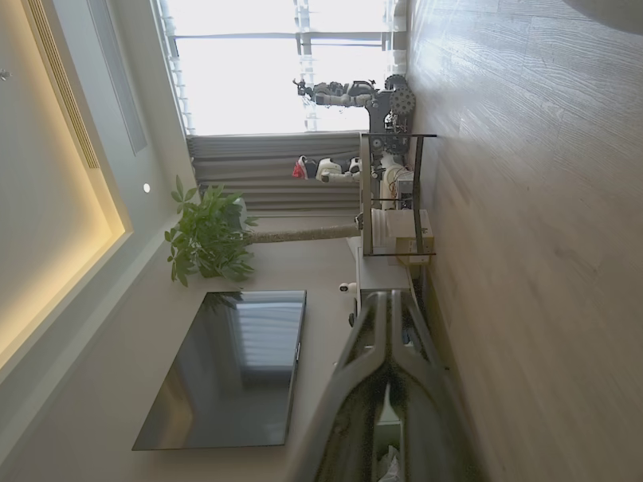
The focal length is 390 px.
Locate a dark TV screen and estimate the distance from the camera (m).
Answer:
[227,367], 2.455 m

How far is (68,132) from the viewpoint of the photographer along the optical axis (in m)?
3.344

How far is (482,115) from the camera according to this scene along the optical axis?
136.8 centimetres

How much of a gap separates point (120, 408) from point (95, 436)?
0.186m

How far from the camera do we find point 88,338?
3.000m

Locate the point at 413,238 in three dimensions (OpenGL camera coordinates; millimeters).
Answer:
(555, 12, -2323)

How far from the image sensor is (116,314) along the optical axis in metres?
3.297

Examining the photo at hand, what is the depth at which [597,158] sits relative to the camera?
2.220ft

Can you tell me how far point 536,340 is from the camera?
991mm

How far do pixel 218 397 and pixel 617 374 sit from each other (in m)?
2.051

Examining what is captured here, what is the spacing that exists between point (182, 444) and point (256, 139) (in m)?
2.719

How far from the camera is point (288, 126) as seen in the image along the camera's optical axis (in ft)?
12.964

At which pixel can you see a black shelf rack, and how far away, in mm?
[390,193], 2904 mm

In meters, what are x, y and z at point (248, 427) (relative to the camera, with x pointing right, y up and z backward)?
(-0.356, -0.932, -2.061)

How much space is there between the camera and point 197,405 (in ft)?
7.445

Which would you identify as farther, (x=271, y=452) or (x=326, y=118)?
(x=326, y=118)

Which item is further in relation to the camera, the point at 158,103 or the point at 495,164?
the point at 158,103

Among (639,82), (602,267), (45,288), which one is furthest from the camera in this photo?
(45,288)

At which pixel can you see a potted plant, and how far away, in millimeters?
[207, 233], 3670 millimeters

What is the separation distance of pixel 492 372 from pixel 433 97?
1.599 m
